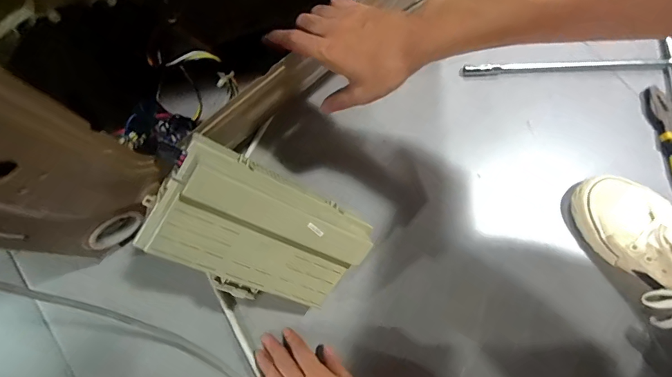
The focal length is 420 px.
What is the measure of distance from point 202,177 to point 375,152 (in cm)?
26.3

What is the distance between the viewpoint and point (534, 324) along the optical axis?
1.606ft

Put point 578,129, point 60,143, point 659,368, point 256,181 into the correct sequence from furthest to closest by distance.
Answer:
point 578,129, point 659,368, point 256,181, point 60,143

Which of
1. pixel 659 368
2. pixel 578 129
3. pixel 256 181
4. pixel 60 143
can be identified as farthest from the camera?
pixel 578 129

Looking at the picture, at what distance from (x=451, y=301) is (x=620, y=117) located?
1.072 feet

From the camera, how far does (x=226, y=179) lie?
354 mm

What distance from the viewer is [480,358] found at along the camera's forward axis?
1.576 feet

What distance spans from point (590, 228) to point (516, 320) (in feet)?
0.460

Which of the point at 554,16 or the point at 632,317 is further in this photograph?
the point at 632,317

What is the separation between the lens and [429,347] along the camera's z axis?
48.4cm

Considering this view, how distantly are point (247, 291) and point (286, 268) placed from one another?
0.046 m

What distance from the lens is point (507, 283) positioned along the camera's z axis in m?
0.504

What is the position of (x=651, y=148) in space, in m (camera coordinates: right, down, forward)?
(0.399, -0.050, 0.529)

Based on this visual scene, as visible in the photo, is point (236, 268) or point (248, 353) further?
point (248, 353)

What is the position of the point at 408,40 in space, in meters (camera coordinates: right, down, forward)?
(0.060, -0.123, 0.346)

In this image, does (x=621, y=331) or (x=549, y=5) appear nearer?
(x=549, y=5)

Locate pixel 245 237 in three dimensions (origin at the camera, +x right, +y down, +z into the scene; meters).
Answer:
(-0.086, 0.047, 0.396)

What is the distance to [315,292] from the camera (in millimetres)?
449

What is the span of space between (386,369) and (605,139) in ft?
1.311

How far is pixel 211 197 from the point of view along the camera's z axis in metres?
0.358

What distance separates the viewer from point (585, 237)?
0.504 m

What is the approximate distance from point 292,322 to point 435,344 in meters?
0.170

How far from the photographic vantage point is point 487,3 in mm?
297
